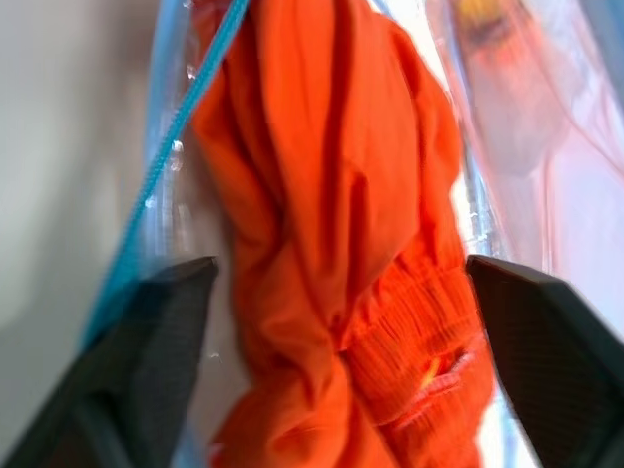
* **farther object (the spot at [275, 419] | the spot at [83, 177]):** the spot at [83, 177]
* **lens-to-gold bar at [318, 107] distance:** gold bar not found
* **direct distance the spot at [273, 108]–the spot at [309, 216]:** 2.8 centimeters
